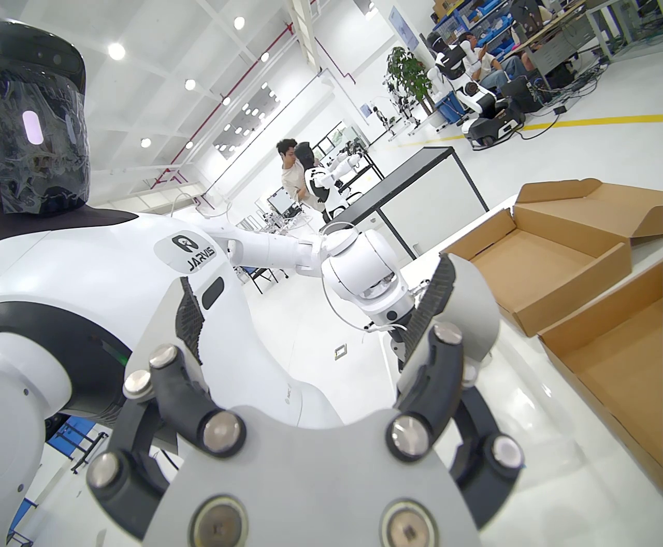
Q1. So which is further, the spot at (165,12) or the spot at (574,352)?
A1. the spot at (165,12)

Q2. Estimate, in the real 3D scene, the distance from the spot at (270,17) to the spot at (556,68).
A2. 4.55 meters

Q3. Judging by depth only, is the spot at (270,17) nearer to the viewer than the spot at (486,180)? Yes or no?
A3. no

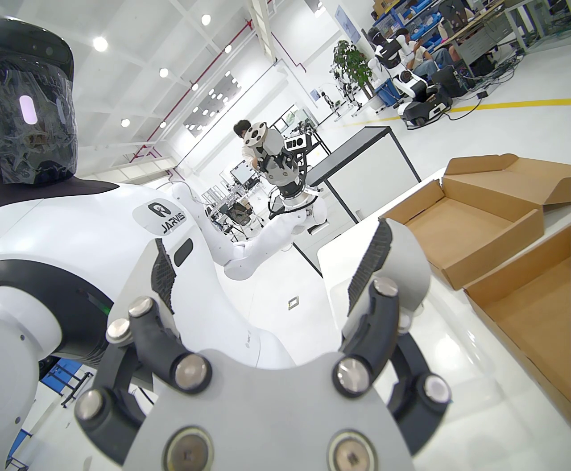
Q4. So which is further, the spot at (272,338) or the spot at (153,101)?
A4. the spot at (153,101)

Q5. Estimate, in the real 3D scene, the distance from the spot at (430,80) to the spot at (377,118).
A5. 1.12 meters

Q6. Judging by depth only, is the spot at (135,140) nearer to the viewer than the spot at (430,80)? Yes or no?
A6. no

